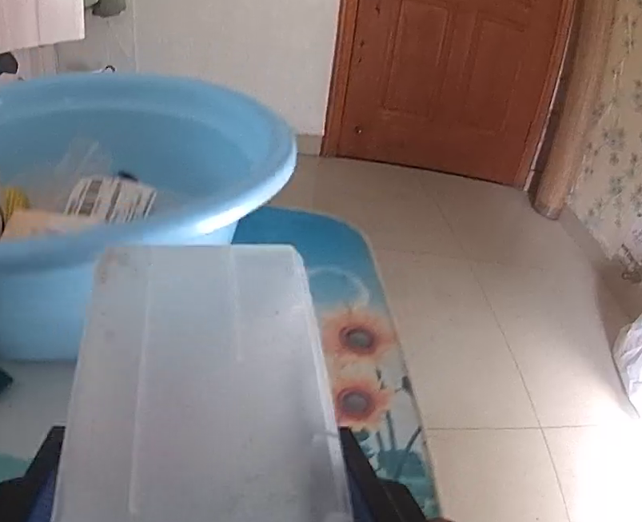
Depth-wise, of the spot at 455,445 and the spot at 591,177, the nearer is the spot at 455,445.
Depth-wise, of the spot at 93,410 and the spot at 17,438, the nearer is the spot at 93,410.
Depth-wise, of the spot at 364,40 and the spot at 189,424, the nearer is the spot at 189,424.
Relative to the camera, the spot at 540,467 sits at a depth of 0.878 metres.
